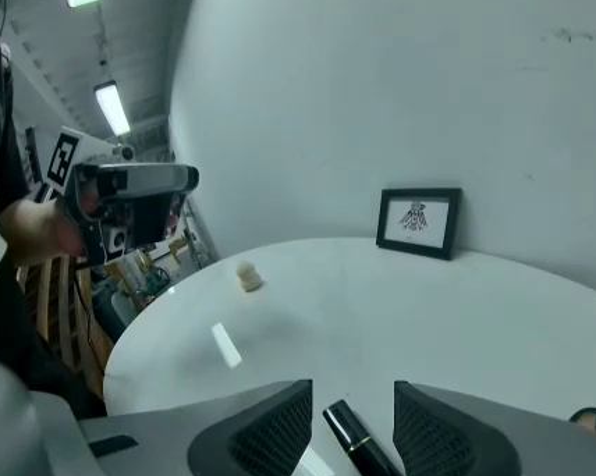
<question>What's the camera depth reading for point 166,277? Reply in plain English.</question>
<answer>About 419 cm.</answer>
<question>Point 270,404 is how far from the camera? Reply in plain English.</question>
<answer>I'd say 7 cm.</answer>
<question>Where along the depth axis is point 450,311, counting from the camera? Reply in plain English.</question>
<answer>18 cm from the camera.</answer>
